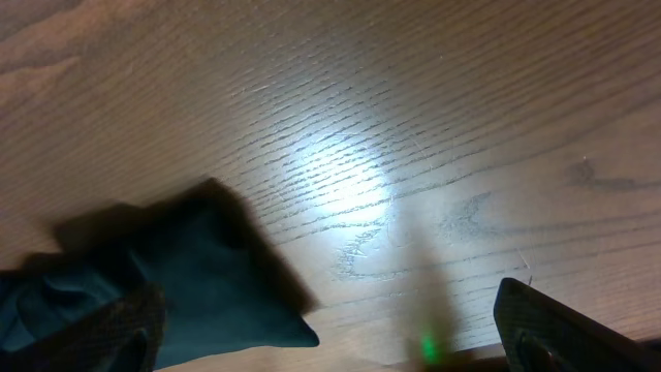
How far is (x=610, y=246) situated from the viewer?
0.231 metres

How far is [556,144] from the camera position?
19.5 centimetres

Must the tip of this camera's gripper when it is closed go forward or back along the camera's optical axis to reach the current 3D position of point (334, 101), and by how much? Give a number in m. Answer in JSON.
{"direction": "forward", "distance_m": 0.097}

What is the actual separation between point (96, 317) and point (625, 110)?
25.0cm

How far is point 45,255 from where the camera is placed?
27.9 centimetres

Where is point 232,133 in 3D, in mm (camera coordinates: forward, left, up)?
(207, 58, 31)

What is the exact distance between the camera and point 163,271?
0.226 metres

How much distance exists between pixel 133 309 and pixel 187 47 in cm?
14.8

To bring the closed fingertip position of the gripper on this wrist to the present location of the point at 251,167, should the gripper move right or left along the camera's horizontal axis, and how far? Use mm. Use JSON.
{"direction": "left", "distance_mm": 49}

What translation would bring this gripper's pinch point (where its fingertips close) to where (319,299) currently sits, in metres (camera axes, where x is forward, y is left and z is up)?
(0.186, 0.006, -0.061)

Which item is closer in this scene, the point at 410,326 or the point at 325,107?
the point at 325,107

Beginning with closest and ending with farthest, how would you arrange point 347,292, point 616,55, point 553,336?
point 553,336 < point 616,55 < point 347,292

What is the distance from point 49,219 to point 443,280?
30.9 centimetres

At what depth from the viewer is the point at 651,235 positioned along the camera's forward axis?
223 mm

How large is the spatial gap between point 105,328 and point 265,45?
0.492 ft

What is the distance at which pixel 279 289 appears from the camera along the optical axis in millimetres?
279

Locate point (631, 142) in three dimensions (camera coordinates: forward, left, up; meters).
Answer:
(0.191, -0.175, 0.024)

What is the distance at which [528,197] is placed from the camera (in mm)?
215

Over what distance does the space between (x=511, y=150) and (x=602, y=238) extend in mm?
101

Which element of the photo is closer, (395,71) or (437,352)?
(395,71)

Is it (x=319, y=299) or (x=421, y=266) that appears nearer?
(x=421, y=266)

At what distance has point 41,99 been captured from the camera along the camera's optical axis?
20.4cm

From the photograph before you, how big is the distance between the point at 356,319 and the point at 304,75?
212 millimetres

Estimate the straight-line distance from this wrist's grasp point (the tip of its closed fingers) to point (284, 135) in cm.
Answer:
13.0

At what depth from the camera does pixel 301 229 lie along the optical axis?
0.243 m

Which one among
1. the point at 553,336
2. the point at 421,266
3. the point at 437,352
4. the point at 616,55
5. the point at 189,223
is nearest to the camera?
the point at 553,336

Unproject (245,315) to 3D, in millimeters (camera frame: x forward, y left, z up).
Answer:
(243, 60, -95)
